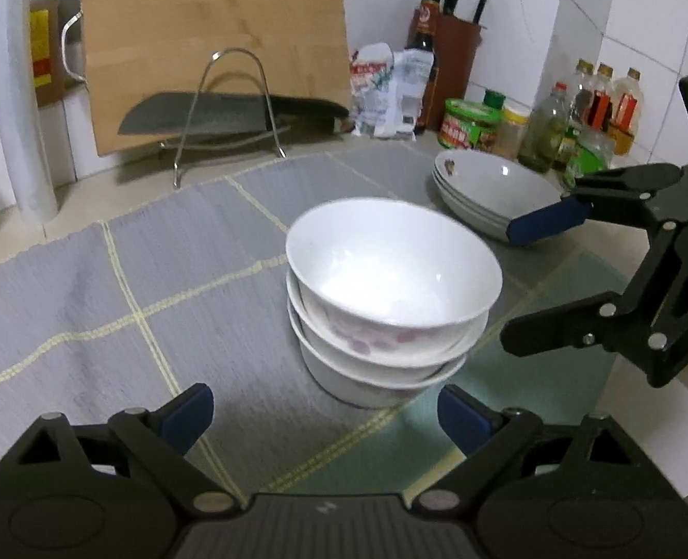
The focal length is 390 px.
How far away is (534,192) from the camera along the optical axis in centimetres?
44.9

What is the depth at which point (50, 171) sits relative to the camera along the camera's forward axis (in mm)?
351

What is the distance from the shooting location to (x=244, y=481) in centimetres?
17.3

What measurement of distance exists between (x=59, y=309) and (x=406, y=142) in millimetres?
533

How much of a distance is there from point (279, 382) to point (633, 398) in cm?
28.9

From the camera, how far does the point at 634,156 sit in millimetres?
763

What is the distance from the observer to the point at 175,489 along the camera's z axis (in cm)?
5.8

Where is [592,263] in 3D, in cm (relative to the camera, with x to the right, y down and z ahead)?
(30.7, -2.2, 40.2)

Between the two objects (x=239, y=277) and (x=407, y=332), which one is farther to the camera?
(x=239, y=277)

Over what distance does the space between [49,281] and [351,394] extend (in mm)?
260

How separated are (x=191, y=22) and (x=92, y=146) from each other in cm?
19.2

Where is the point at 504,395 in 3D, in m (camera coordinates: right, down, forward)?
(0.112, 0.079, 0.241)

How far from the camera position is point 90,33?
263mm

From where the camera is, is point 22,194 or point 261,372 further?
point 22,194

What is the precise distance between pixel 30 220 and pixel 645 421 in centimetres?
61.3

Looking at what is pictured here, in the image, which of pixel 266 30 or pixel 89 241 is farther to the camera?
pixel 266 30

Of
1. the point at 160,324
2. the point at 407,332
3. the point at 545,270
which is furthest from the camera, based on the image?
the point at 545,270

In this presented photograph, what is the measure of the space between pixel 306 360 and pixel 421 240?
9.9cm

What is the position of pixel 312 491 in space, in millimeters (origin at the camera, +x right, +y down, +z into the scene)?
(-16, 110, 178)

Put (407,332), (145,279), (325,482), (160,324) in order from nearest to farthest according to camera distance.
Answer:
(407,332) → (325,482) → (160,324) → (145,279)

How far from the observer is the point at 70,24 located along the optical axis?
0.246 metres

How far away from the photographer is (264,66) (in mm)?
411

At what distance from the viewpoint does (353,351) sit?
0.168m
